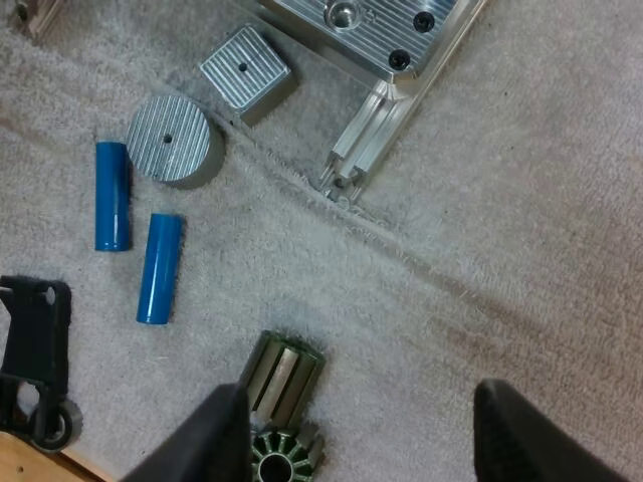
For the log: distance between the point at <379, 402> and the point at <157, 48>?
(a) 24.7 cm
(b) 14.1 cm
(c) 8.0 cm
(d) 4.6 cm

(a) 24.7 cm

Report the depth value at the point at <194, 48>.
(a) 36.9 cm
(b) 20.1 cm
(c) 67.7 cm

(a) 36.9 cm

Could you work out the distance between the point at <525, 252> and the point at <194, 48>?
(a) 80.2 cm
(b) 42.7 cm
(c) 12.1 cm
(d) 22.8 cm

(d) 22.8 cm

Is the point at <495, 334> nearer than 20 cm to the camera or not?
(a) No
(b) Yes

(a) No

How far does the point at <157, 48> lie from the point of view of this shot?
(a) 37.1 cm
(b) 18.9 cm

(a) 37.1 cm

